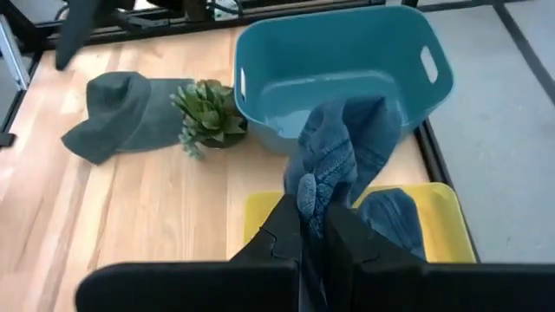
Is the point at (34, 156) nearer the camera than the point at (199, 39) is? True or false?
true
Between the point at (34, 266) and the point at (42, 48), what's closest to the camera?
The point at (34, 266) is closer to the camera.
How far is the point at (133, 209) from where the picture was taken (centimeters)? No need to be exact.
43 cm, roughly.
How far away does the point at (451, 243) sit from the point where this was shot (centimeters)? No need to be exact.
The depth is 35 cm.
What is the distance between the camera and the point at (480, 70) (centimeters)? No need to be exact.
About 153 cm.
how far the point at (34, 156) from the point at (451, 243)
Use centimeters. No need to be exact.
I'd say 70 cm.
